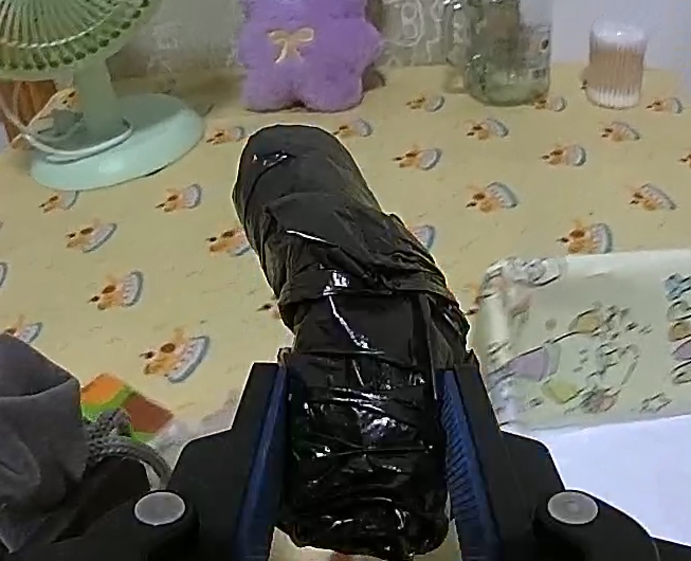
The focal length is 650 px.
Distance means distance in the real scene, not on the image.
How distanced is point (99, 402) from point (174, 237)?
215mm

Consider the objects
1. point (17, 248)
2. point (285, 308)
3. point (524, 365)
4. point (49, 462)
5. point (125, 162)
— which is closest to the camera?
point (49, 462)

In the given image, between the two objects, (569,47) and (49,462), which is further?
(569,47)

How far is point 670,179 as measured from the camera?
454 mm

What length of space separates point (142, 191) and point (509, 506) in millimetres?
485

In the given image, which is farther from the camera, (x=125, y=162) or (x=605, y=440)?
(x=125, y=162)

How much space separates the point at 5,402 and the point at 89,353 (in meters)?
0.279

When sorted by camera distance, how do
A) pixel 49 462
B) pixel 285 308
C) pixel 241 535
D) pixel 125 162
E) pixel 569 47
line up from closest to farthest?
1. pixel 241 535
2. pixel 49 462
3. pixel 285 308
4. pixel 125 162
5. pixel 569 47

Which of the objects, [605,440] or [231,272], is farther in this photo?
[231,272]

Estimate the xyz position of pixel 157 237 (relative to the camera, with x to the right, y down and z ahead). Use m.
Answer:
(-0.136, -0.030, 0.459)

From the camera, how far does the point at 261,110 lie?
2.052 ft

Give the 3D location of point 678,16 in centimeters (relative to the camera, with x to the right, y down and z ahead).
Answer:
(37.6, -29.1, 62.2)

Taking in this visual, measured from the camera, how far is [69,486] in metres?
0.107

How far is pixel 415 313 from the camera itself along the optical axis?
124 millimetres

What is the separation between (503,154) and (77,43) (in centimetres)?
34.8

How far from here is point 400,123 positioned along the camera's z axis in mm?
572

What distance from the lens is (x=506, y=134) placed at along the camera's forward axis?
53.5cm

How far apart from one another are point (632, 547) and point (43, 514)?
9.4cm

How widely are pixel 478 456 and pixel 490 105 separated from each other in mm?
544

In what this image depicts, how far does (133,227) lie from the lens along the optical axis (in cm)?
47.1

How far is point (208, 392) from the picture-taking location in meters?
0.332

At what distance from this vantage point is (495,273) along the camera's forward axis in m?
0.224

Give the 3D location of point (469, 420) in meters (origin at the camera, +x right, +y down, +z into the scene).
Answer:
(0.020, 0.023, 0.102)
